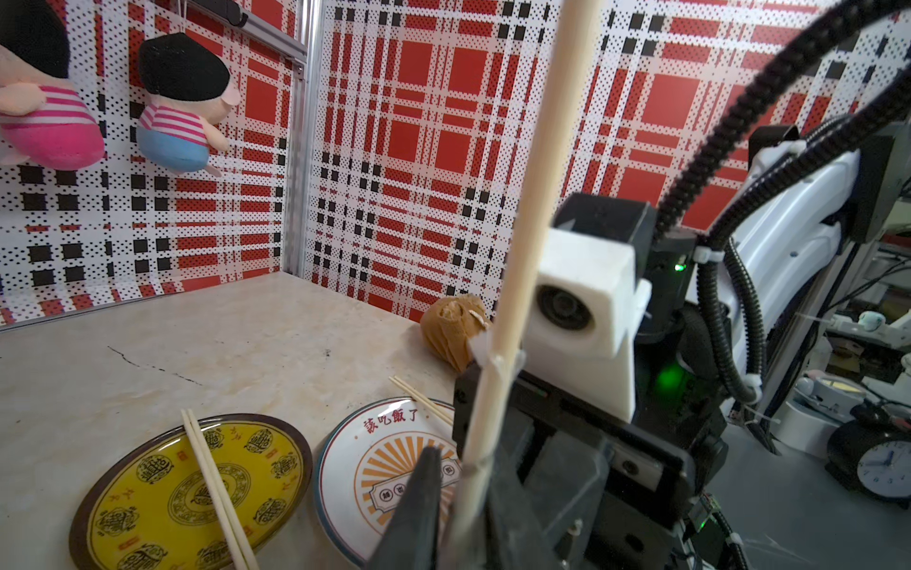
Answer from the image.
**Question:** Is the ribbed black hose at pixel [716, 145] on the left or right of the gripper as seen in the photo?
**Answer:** Right.

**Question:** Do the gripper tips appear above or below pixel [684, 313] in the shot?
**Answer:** Below.

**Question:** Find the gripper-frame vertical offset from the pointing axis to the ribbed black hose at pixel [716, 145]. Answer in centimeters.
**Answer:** 7.7 centimeters up.

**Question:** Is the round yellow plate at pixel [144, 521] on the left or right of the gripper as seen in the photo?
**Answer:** Left.

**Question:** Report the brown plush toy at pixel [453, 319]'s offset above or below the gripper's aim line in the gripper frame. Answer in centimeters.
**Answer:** 16.6 centimeters down.

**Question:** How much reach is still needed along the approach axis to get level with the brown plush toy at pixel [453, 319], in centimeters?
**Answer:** 32.7 centimeters.

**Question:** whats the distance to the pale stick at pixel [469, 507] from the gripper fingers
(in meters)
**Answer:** 0.028 meters.

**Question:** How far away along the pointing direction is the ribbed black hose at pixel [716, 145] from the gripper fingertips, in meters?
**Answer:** 0.059 meters.

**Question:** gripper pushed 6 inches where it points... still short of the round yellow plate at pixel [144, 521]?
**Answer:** No.

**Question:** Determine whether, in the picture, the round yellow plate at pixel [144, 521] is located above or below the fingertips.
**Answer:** Below.

